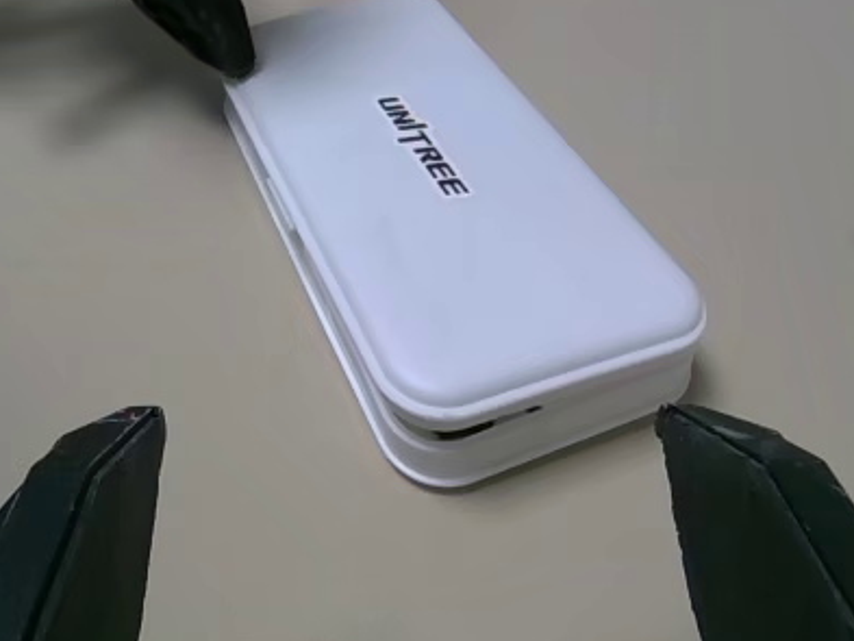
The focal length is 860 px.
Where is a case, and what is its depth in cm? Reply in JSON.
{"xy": [505, 318], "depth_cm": 21.1}
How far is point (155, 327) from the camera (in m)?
0.25
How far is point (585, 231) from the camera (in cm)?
22.9
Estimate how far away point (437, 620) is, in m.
0.19
